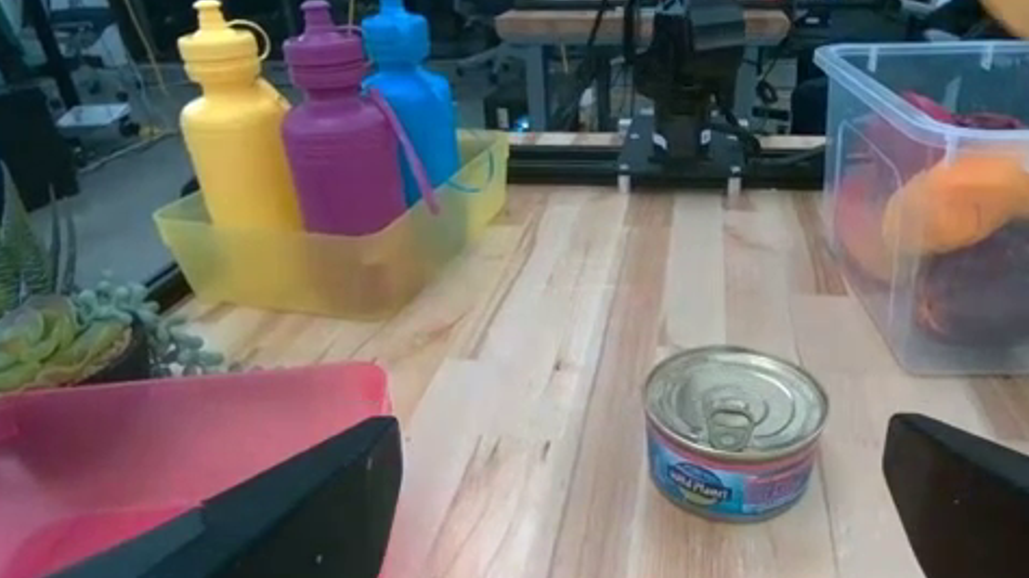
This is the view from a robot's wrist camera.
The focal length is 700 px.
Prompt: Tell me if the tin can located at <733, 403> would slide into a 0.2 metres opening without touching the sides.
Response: Yep.

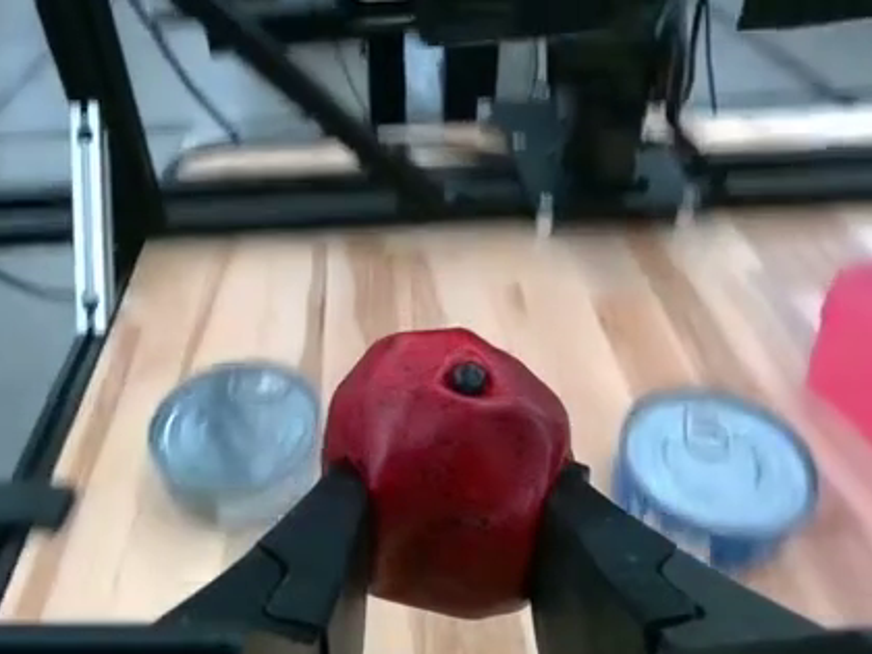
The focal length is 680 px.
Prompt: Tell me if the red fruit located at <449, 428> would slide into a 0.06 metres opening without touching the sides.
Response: Yep.

